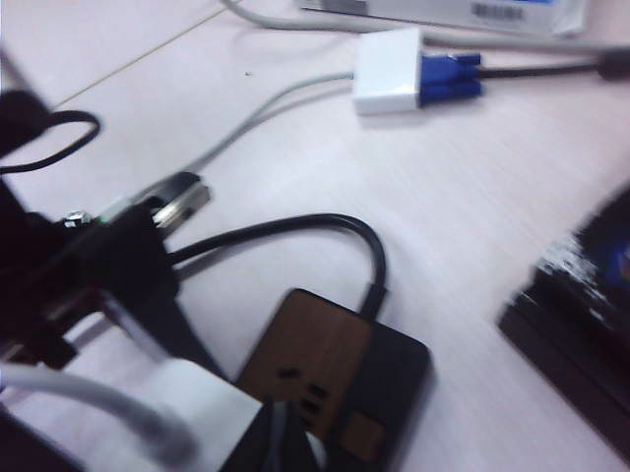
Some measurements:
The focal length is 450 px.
Tell me by how much pixel (139,369) is farther from the camera than pixel (465,348).
=> 3.7 cm
Check whether pixel (371,347) lies at a greater depth than pixel (241,291).
=> Nope
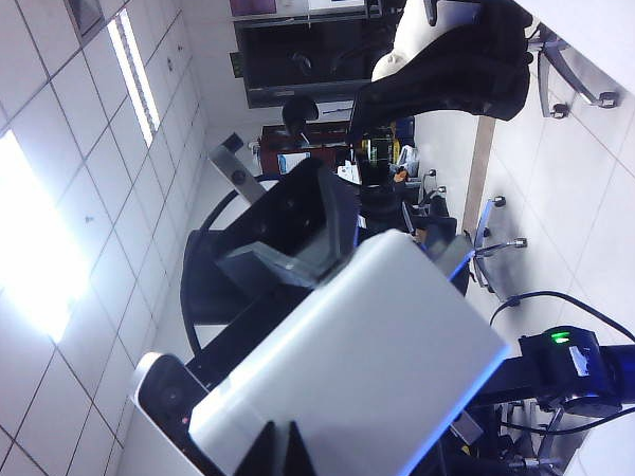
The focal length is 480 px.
Tell me by how much pixel (153,270) is farther from the camera than pixel (460,135).
=> 98.1 cm
Check whether pixel (41,317) lies at a greater depth than pixel (536,121).
=> Yep
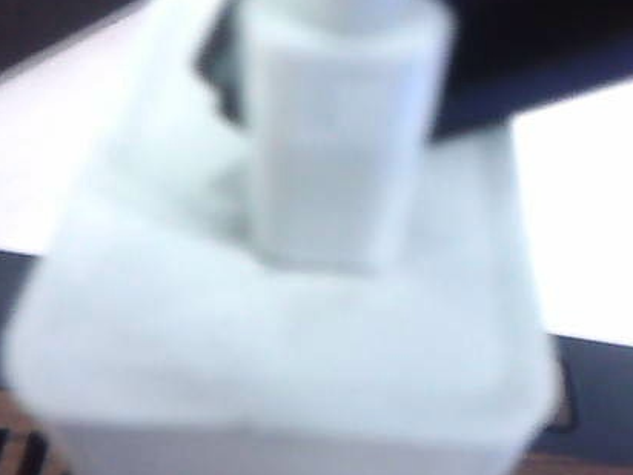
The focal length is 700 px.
Tell me by how much pixel (579,139) is farther from the camera than pixel (560,37).
=> 16.9 cm
Check whether pixel (570,358) lies at a greater depth than pixel (77,74).
=> Nope
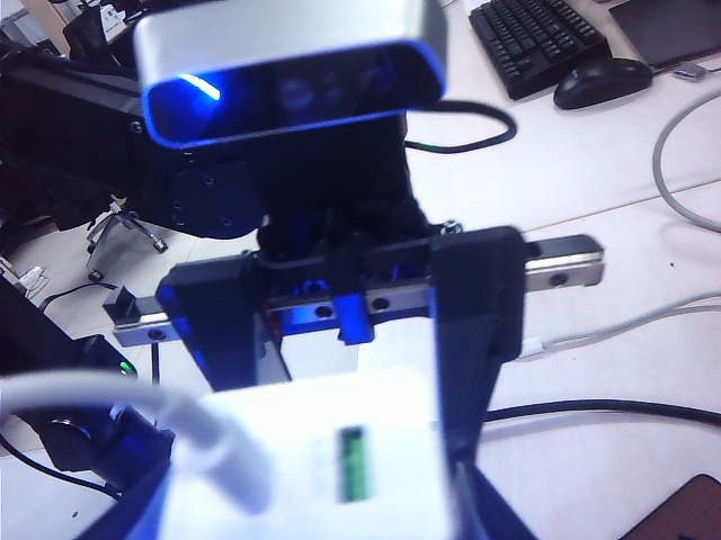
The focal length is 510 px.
Check whether pixel (424,48) lies at a greater depth than pixel (260,186).
=> Nope
